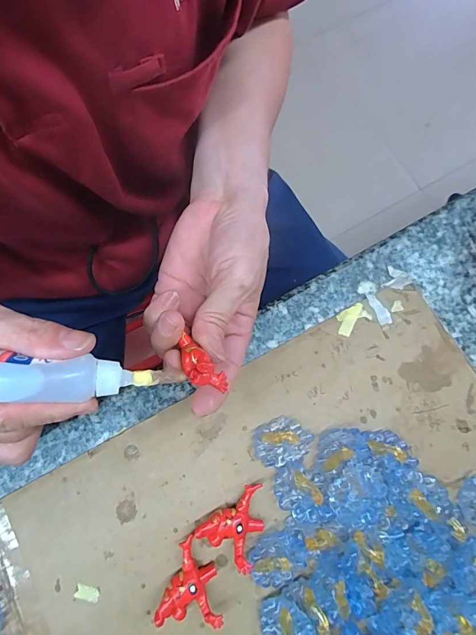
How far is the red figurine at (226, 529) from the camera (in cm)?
23.3
